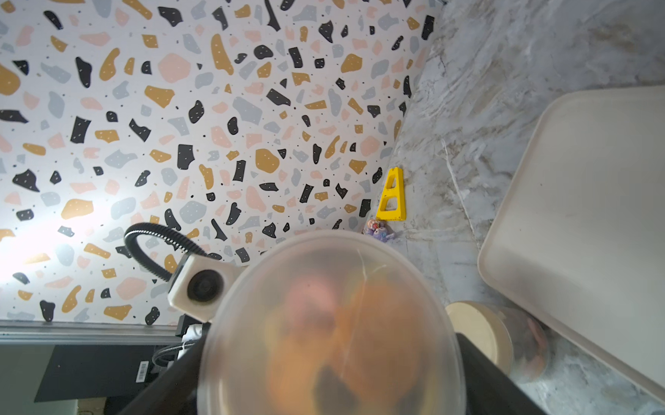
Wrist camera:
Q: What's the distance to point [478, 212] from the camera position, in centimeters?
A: approx. 43.1 centimeters
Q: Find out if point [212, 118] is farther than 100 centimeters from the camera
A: no
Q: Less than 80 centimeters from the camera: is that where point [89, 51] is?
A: yes
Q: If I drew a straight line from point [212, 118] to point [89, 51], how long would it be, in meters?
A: approx. 0.237 meters
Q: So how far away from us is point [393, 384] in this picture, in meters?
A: approx. 0.085 meters
